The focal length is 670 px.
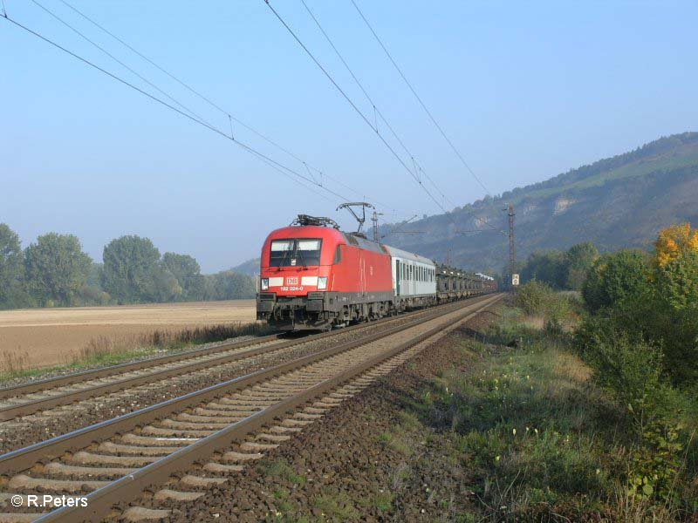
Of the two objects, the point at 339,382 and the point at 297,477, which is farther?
the point at 339,382

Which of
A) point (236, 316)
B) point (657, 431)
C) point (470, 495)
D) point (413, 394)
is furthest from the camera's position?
point (236, 316)

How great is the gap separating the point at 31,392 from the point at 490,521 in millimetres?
9054

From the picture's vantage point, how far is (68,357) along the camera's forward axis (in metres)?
22.8

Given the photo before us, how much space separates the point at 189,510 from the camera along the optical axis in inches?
200

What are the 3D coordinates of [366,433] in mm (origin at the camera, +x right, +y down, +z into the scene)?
(194, 1969, 7688)

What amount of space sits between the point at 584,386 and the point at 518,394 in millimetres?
1737

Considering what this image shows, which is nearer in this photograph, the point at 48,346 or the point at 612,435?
the point at 612,435

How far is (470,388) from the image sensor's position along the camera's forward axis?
10836 millimetres

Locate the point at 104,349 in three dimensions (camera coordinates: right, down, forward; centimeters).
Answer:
(-785, 281, 2158)

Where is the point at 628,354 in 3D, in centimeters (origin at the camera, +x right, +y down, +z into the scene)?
(364, 121, 876)

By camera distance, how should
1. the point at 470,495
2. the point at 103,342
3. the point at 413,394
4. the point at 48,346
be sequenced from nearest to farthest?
1. the point at 470,495
2. the point at 413,394
3. the point at 103,342
4. the point at 48,346

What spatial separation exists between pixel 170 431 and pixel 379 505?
137 inches

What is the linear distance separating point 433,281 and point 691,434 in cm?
4114

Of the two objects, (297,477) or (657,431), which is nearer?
(297,477)

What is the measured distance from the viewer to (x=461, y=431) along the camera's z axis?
26.6 feet

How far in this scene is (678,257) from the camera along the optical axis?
2942 centimetres

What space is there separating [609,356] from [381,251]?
70.0 feet

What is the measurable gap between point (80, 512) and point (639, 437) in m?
5.86

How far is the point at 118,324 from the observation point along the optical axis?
49969 millimetres

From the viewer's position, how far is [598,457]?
6789mm

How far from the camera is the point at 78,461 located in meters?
6.63

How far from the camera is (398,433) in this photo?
25.6 feet
